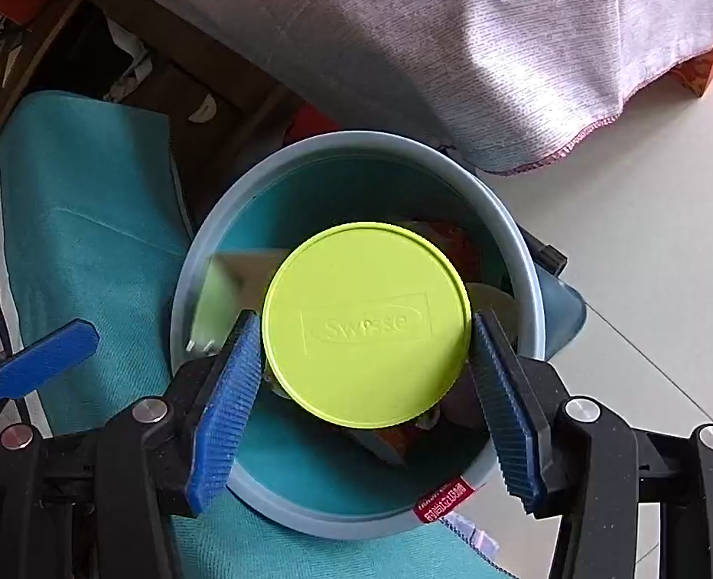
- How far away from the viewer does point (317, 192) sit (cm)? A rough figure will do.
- 31 centimeters
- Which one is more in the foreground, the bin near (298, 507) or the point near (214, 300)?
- the bin
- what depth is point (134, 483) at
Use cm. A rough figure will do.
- 6 centimeters
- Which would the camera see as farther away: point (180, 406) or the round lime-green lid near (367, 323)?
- the round lime-green lid near (367, 323)
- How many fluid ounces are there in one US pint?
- 16 fluid ounces
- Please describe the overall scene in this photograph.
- A gripper with blue pads holds a round lime-green object above a round bin that contains various items. Teal fabric lies to the left of and below the bin, and a pale cloth hangs at the top. Light-coloured floor tiles are visible on the right.
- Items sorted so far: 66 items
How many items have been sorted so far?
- So far, 66 items have been sorted.
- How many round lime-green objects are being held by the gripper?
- One
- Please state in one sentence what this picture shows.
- The picture shows a gripper holding a round lime-green object over an open bin with several items inside.
